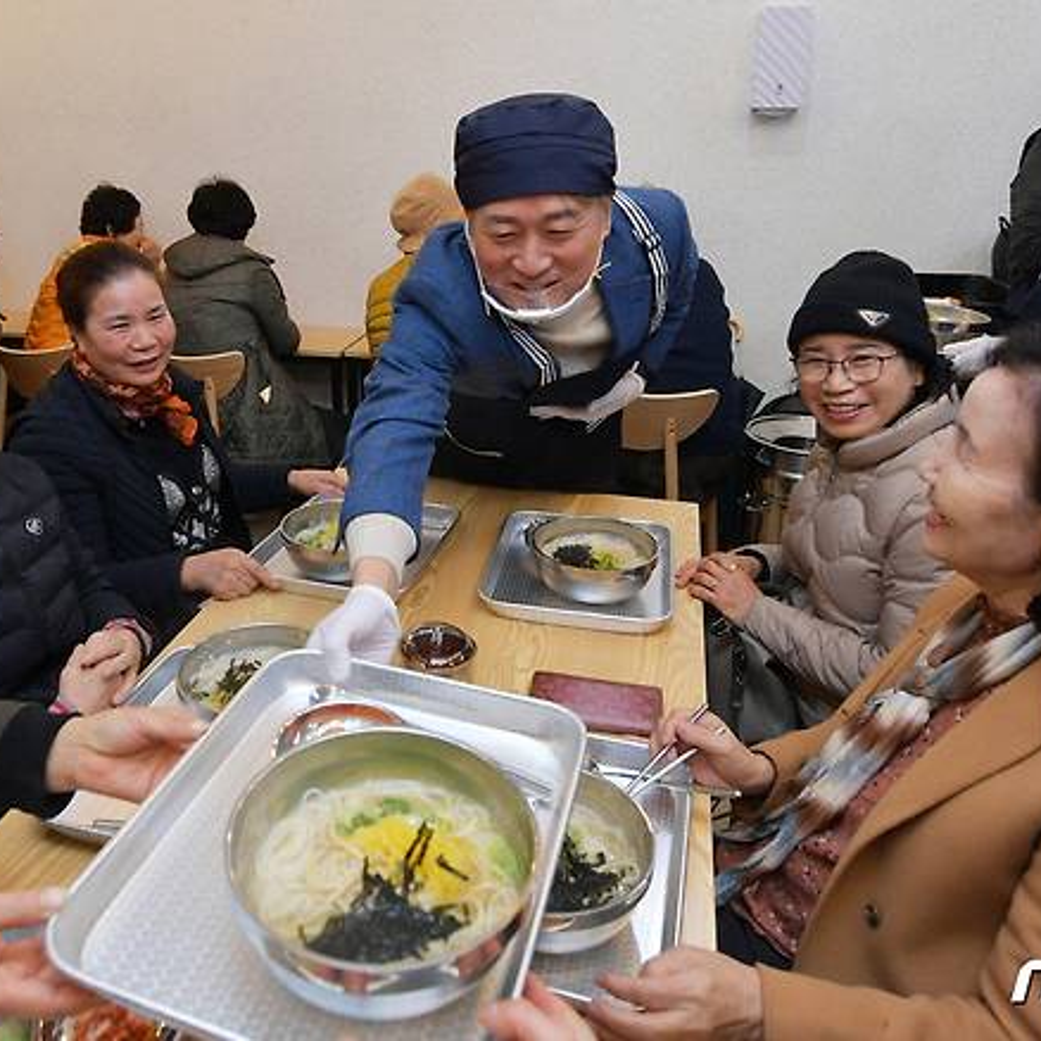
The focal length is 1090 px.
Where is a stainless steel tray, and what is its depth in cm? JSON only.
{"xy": [661, 890], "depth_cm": 105.2}
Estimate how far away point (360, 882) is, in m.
0.773
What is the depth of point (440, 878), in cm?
78.1
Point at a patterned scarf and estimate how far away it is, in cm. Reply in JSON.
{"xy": [878, 740], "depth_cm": 121.2}
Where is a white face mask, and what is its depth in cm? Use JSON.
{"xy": [545, 305], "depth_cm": 155.8}
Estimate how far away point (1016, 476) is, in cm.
101.2
